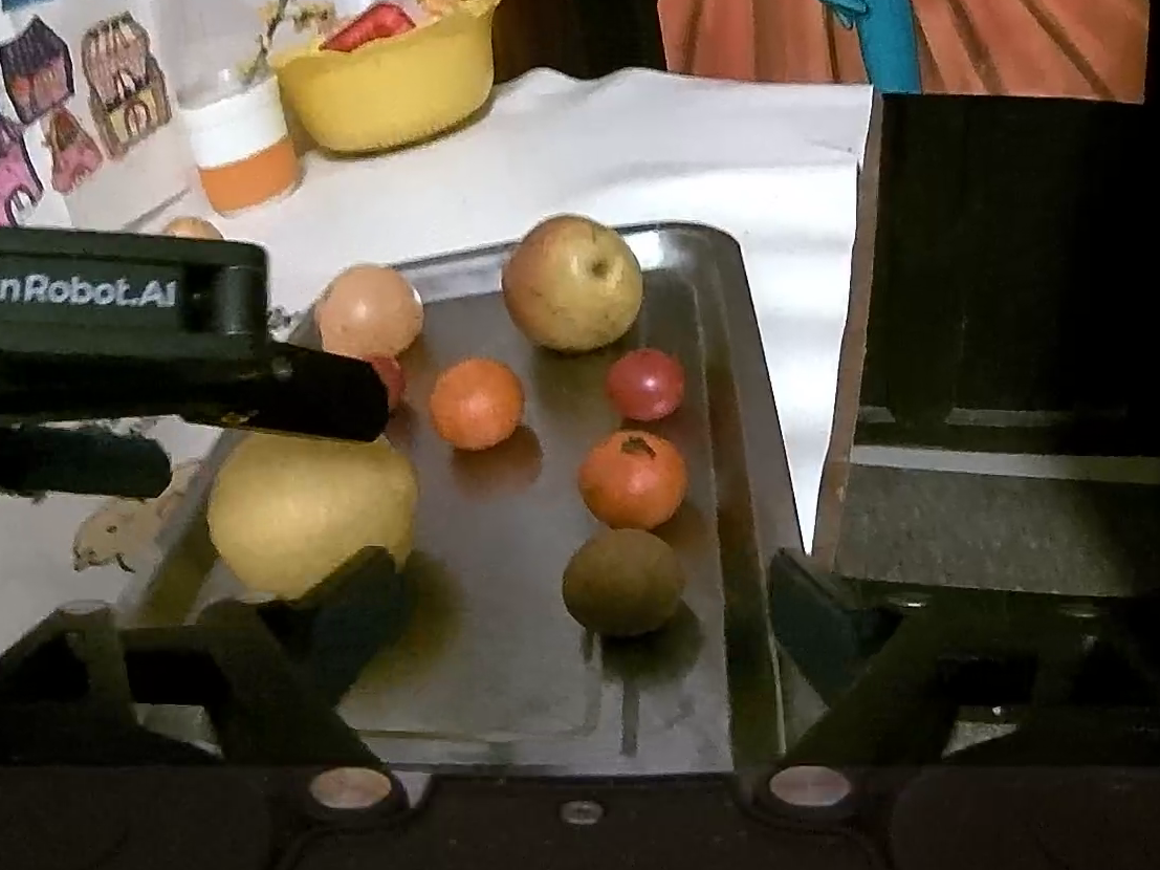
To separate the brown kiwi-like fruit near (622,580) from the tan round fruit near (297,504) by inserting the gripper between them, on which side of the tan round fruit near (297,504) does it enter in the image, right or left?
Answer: Right.
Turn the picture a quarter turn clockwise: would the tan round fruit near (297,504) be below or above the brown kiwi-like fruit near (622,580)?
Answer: Above.
